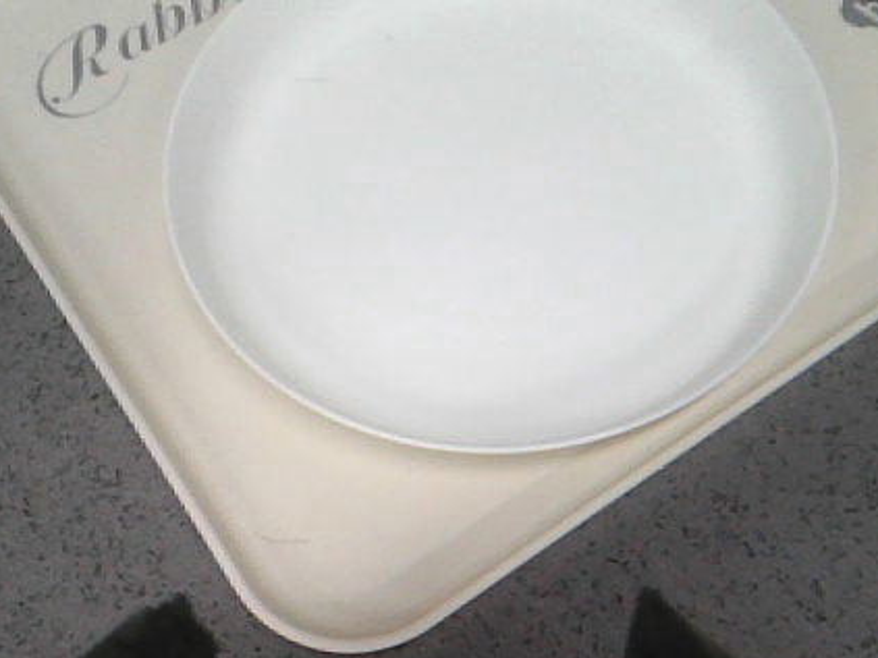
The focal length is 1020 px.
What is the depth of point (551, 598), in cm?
25.3
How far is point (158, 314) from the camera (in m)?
0.291
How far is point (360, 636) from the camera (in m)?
0.250
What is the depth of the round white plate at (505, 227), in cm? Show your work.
True size ~ 17.7 cm
Edges: (171, 226), (829, 226)
Apparent size = 829 - 171 = 658 px
Distance from the camera = focal length * true size / apparent size = 1020 * 17.7 / 658 = 27.4 cm
